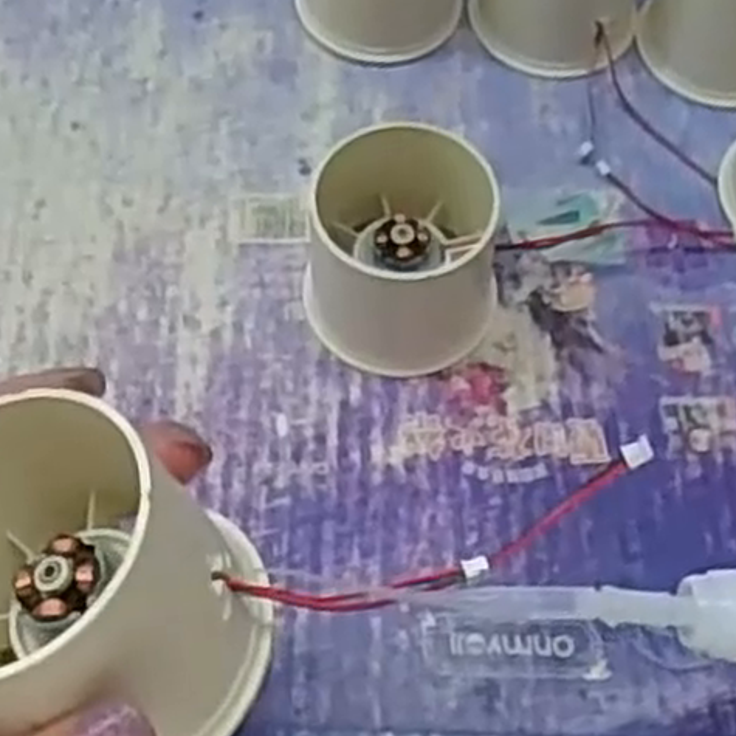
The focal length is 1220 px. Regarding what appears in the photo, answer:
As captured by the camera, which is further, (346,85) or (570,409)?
(346,85)

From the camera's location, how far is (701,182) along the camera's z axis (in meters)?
0.386

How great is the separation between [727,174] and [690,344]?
6.2 centimetres

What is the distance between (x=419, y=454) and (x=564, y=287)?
0.072m

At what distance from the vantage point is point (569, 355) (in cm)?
36.0

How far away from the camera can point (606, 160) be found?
0.390 meters

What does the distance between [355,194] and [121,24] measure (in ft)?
0.384

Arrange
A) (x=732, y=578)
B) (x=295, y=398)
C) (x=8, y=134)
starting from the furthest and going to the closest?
(x=8, y=134)
(x=295, y=398)
(x=732, y=578)

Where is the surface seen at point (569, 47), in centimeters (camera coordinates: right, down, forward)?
(6.5, -10.4, 39.0)

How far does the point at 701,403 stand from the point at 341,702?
5.23 inches

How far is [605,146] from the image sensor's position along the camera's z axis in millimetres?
392

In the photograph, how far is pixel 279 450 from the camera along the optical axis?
1.127ft

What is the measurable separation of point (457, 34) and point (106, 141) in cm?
12.5

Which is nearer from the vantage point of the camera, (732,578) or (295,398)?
(732,578)

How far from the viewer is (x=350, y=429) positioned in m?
0.346

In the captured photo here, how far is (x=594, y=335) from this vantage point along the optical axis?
36.3cm

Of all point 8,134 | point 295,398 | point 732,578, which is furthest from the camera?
point 8,134

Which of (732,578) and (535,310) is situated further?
(535,310)

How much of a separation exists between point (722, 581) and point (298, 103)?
0.235 metres

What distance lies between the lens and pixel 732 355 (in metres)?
0.360

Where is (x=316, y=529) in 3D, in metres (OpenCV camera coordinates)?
(-0.014, 0.044, 0.334)

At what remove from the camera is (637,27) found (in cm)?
40.8

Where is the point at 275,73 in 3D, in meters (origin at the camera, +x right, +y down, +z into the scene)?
(-0.031, -0.098, 0.403)
